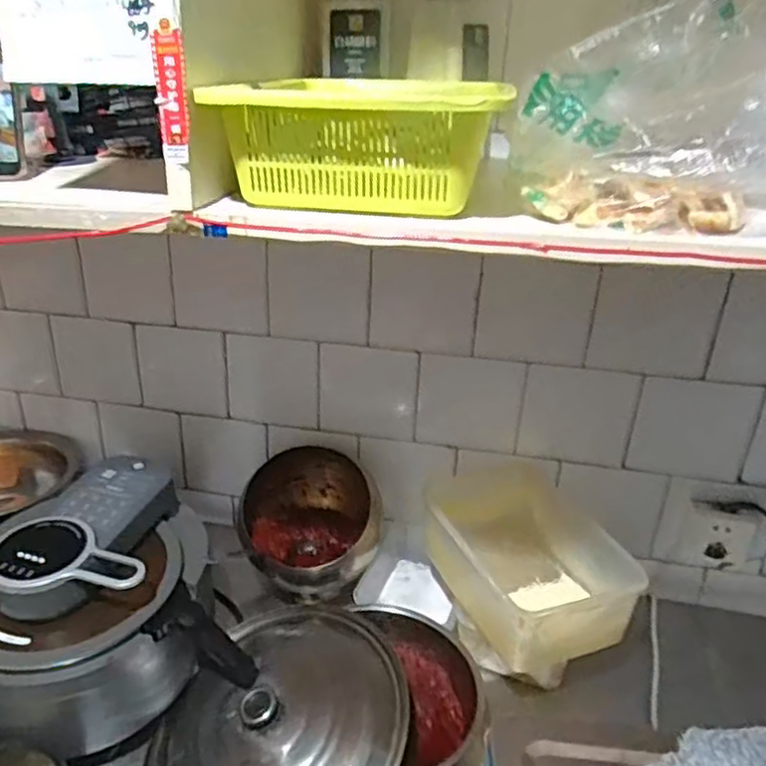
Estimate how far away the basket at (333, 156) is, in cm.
60.8
